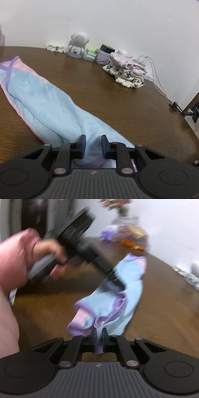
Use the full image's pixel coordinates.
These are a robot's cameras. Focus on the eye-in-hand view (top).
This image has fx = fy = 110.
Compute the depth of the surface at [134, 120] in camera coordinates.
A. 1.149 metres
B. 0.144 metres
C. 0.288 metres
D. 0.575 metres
C. 0.288 metres
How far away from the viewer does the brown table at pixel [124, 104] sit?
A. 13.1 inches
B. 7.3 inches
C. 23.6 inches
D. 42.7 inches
A. 13.1 inches
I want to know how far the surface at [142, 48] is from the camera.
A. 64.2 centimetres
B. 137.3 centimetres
A. 64.2 centimetres
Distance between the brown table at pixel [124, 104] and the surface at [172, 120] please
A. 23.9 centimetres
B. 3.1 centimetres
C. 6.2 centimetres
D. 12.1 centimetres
A. 23.9 centimetres
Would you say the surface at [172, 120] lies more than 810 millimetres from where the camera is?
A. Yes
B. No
B. No
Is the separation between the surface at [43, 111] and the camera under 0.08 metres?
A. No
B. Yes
A. No
